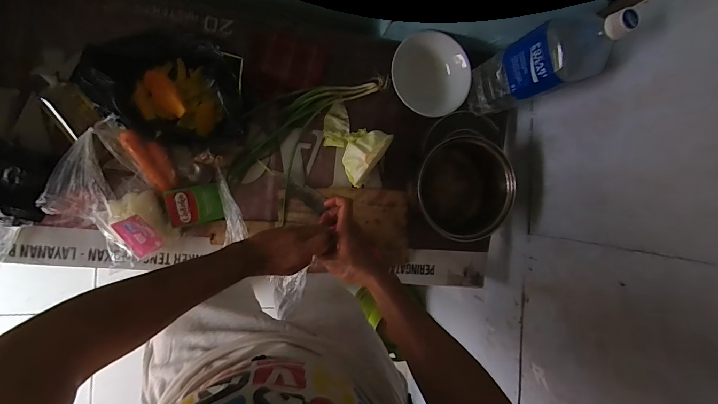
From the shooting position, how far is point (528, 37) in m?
0.528

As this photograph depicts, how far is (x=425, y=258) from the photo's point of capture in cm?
69.8

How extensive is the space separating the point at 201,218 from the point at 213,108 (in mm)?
194

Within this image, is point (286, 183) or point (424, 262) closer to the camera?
point (286, 183)

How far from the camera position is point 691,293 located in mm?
417

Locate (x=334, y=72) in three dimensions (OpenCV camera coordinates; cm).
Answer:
(-5.1, -26.9, 70.5)

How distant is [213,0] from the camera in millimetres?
603

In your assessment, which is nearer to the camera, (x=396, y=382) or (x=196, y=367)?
(x=196, y=367)

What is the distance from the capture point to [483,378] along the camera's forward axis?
38.4cm

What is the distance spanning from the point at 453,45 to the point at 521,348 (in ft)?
2.040

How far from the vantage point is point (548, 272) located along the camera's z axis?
2.117ft

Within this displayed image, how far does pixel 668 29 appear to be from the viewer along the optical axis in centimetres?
44.6

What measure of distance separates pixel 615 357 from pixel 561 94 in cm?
45.9

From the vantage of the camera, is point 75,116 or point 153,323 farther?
point 75,116

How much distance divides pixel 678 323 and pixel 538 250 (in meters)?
0.257

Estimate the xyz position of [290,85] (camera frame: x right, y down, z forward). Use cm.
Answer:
(-12.3, -20.9, 60.8)

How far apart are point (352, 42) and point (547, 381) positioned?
0.757 m

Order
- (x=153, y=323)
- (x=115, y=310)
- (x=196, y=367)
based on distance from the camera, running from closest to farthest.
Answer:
1. (x=115, y=310)
2. (x=153, y=323)
3. (x=196, y=367)

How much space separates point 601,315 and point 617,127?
0.952 ft

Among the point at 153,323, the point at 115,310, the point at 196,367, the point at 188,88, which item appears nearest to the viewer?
the point at 115,310

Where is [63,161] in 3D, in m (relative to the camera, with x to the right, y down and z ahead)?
(-0.413, -0.057, 0.473)

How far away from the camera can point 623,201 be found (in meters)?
0.494

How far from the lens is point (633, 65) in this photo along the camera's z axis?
49.7 cm
